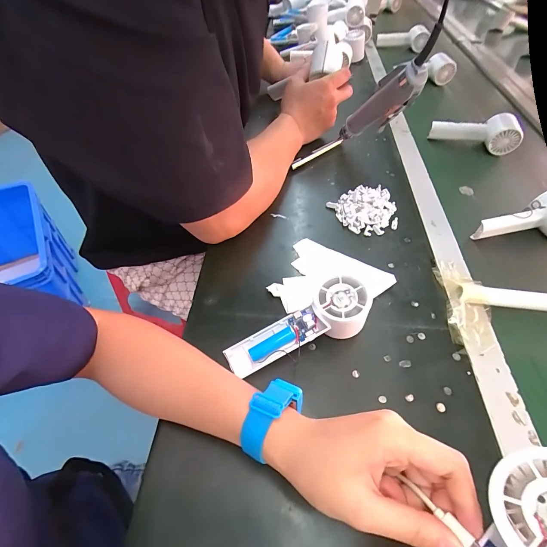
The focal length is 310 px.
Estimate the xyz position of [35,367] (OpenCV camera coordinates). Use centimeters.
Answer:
(-16.8, 6.6, 21.6)

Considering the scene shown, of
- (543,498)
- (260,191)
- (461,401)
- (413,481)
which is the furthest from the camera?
(260,191)

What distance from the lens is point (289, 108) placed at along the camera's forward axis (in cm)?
53.4

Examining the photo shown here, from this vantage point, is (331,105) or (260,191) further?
(331,105)

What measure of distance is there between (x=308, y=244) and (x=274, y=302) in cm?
10.2

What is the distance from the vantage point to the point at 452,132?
607 millimetres

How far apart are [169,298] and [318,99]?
462mm

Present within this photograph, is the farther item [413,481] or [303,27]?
[303,27]

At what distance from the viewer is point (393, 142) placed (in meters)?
0.613

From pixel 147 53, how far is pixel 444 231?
1.359ft

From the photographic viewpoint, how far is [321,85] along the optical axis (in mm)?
521

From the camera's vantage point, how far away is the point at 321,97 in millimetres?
524

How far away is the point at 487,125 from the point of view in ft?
1.935

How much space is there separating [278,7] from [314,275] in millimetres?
1213

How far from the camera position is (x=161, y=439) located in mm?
268

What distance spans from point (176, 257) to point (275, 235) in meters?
0.246

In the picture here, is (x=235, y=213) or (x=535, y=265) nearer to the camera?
(x=235, y=213)

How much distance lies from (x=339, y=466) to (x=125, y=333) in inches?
8.18

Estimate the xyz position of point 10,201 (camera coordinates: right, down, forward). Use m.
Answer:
(-0.947, -0.257, 1.099)

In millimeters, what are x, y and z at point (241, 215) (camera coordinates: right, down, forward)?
(-39, -70, 369)

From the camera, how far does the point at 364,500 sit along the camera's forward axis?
0.573 feet

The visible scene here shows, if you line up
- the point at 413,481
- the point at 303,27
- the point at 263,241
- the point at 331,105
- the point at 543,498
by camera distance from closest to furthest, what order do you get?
the point at 543,498 < the point at 413,481 < the point at 263,241 < the point at 331,105 < the point at 303,27

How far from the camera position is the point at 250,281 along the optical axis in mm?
382
